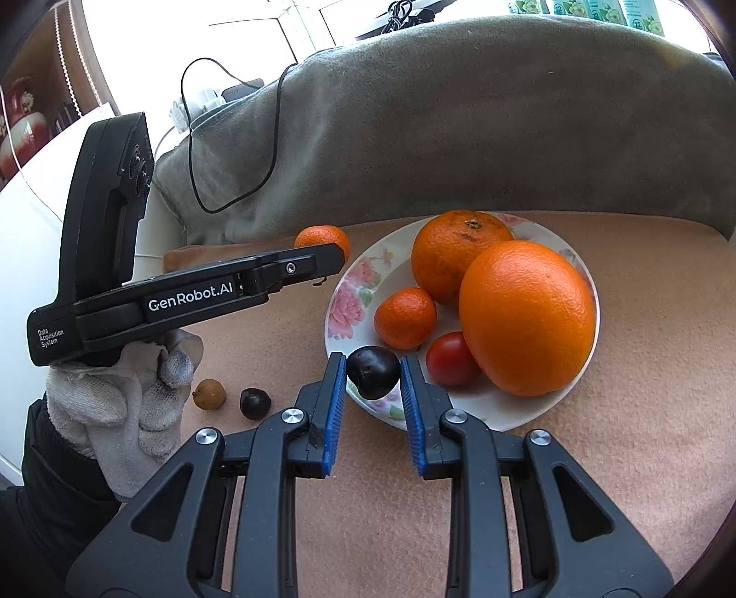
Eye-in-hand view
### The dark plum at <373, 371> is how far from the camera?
It's about 11.5 cm away.

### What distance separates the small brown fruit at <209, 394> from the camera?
Looks like 19.8 cm.

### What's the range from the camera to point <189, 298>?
Around 8.7 cm.

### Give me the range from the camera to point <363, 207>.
27.4 cm or so.

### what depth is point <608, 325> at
I'd estimate 13.8 cm.

